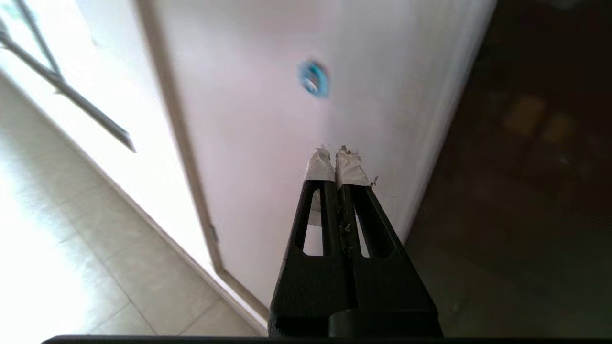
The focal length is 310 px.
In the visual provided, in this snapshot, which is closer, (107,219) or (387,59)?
(387,59)

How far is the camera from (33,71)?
2.060m

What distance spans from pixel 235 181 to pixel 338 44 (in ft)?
1.721

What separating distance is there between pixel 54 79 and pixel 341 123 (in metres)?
2.239

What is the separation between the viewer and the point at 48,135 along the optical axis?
2.369 meters

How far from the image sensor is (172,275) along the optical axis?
4.965 ft

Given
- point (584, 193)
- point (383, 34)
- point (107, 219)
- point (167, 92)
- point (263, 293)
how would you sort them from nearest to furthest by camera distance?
point (584, 193), point (383, 34), point (167, 92), point (263, 293), point (107, 219)

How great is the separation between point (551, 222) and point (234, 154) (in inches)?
24.82

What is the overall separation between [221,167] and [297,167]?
0.325 meters

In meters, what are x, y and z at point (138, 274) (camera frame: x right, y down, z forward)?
(-0.835, 0.500, 1.525)

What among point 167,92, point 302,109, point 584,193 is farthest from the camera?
point 167,92

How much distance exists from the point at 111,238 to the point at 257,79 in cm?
158.3

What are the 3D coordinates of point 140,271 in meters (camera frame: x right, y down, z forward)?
(-0.828, 0.491, 1.534)

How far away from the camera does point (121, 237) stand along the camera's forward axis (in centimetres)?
168.9

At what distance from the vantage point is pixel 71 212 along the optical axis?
1822 mm

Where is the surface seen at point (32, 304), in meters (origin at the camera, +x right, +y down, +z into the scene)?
(-1.261, 0.602, 1.415)

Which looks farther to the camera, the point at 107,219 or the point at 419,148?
the point at 107,219

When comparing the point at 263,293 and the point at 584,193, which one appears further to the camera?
the point at 263,293

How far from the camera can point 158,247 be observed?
64.43 inches

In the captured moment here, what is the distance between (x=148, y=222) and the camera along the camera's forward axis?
1.734m

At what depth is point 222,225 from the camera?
1.076m

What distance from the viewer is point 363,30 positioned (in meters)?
0.367

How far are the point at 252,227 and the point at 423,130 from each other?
0.650 m
